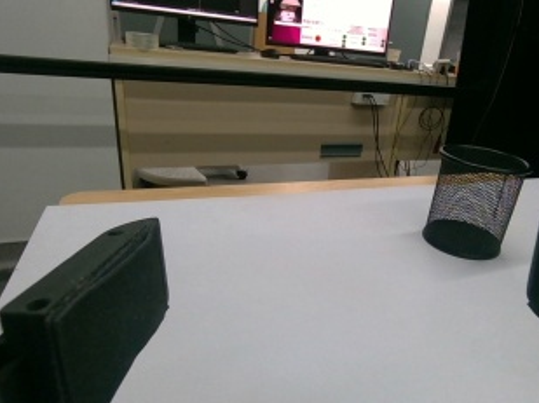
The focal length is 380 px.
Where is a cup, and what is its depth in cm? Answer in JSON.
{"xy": [482, 173], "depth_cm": 35.1}
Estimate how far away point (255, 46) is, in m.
1.829
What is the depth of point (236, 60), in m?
1.377
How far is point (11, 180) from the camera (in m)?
1.231
